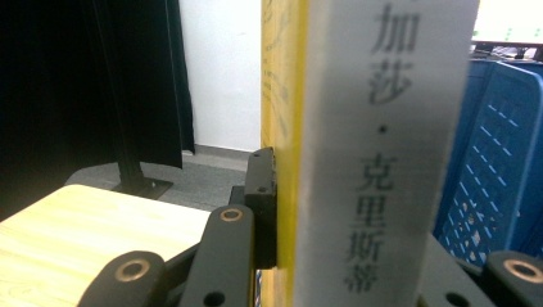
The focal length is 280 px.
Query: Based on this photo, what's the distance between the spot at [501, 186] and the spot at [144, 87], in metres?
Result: approximately 1.45 m
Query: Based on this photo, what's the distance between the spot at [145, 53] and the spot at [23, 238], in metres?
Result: approximately 1.08 m
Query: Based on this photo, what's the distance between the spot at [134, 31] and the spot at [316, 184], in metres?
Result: approximately 1.49 m
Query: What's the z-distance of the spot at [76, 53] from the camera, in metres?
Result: approximately 1.29 m
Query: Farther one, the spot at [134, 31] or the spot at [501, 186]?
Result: the spot at [134, 31]
